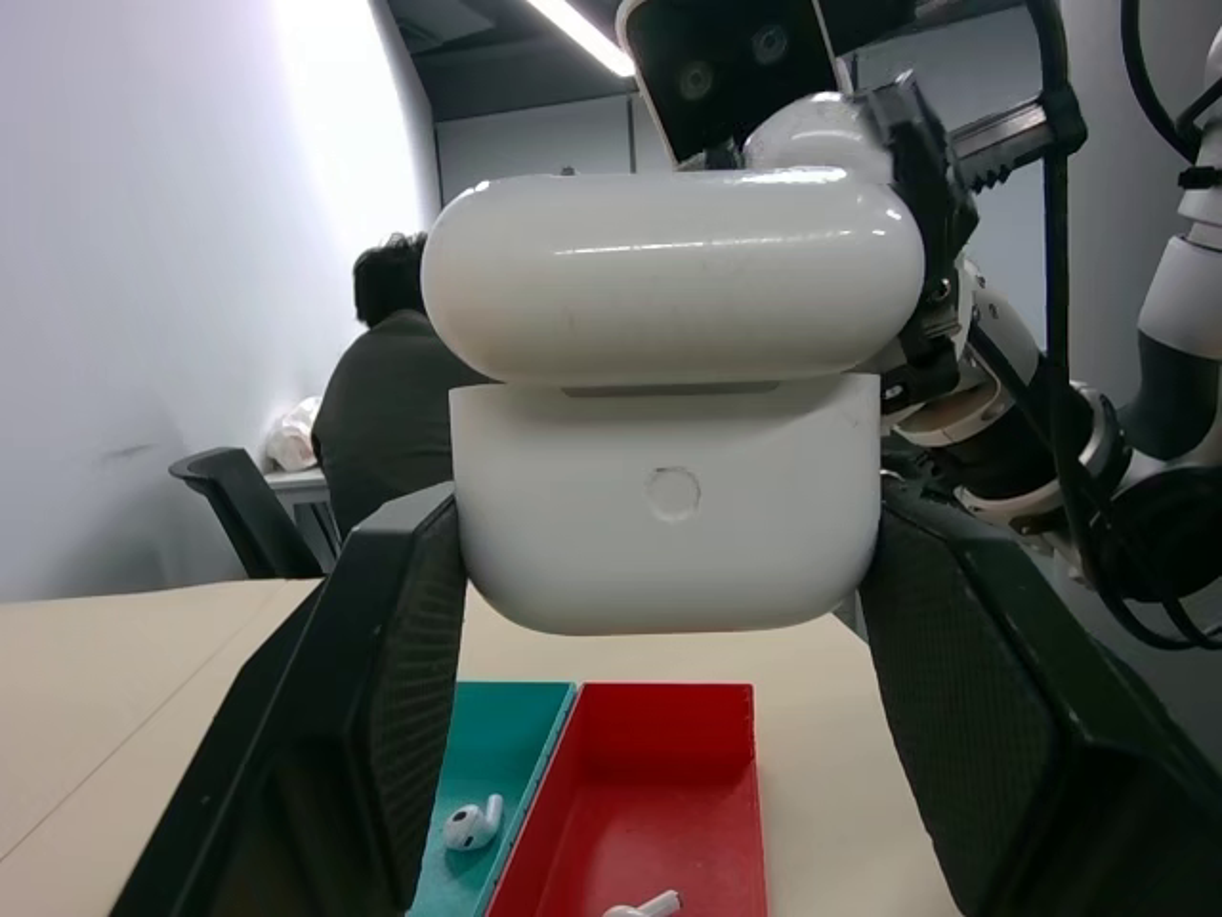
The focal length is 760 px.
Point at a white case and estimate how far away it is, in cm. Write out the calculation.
Location: (669, 409)
Edge pixels: (458, 514), (880, 499)
Apparent span = sqrt((880 - 458)^2 + (514 - 499)^2) = 422 px
Physical span ≈ 4.9 cm
Distance from the camera = focal length * physical span / apparent span = 760 * 4.9 / 422 = 8.8 cm
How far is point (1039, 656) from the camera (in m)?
0.060
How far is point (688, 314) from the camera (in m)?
0.073
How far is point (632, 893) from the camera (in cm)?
26.7
